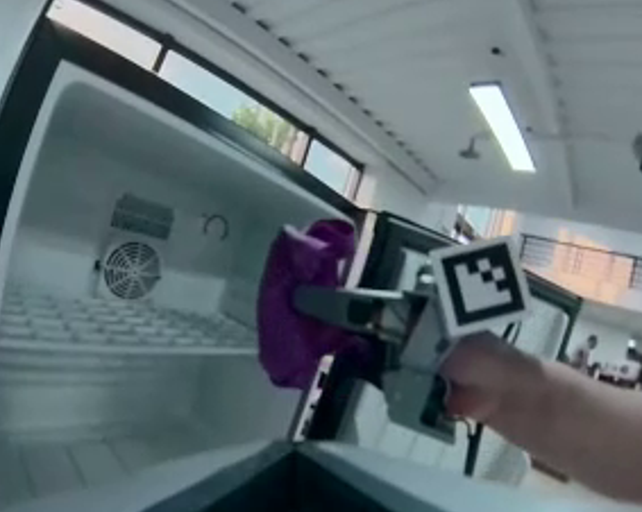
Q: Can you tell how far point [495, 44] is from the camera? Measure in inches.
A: Around 74.7 in.
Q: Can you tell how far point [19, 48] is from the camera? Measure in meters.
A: Around 1.432 m.
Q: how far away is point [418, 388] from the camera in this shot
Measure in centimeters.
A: Around 25.2 cm.
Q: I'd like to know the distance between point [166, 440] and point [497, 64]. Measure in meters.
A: Around 2.687 m.
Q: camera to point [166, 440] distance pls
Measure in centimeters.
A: Around 44.1 cm.
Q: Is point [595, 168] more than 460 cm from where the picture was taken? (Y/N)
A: N.
